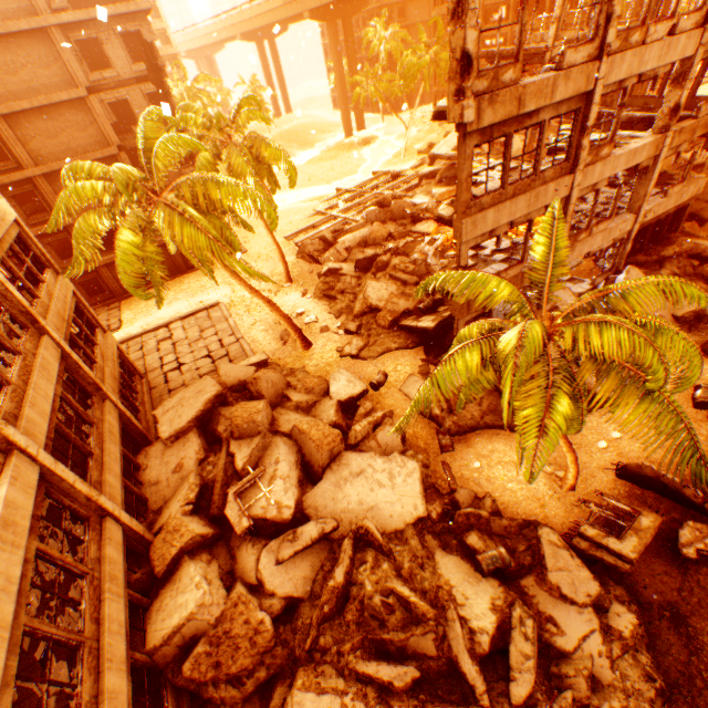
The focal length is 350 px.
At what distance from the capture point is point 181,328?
22.1m

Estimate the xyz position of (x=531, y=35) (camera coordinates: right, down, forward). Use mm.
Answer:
(10846, -19429, 21625)

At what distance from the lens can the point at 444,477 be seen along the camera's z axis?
12852mm

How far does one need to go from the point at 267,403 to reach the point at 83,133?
22750 millimetres

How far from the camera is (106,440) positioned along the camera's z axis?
11195 mm

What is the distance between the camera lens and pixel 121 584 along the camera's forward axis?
8359 mm

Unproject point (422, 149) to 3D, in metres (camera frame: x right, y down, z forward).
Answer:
(9.78, -29.33, 50.88)

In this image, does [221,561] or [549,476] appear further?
[549,476]

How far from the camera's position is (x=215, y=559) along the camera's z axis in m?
9.90

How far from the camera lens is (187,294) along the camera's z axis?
26.7 m

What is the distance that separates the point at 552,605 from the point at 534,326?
25.4 feet

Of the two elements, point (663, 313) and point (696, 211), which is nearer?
point (663, 313)

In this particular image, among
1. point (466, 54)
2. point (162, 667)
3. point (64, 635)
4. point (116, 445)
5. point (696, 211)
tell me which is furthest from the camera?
point (696, 211)

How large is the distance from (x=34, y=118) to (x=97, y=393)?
20.0m

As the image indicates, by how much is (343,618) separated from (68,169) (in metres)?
17.9

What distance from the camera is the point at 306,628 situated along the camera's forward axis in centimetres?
880

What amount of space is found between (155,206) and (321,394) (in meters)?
10.1

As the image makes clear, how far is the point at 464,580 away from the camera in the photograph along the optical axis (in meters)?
9.48

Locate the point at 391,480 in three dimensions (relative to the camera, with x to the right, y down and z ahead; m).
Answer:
(1.25, 4.27, 11.95)

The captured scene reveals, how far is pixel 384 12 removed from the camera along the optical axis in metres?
55.0

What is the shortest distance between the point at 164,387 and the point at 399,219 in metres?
20.3

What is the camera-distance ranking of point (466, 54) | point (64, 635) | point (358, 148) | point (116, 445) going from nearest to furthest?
1. point (64, 635)
2. point (466, 54)
3. point (116, 445)
4. point (358, 148)

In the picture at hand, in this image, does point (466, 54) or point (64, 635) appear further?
point (466, 54)
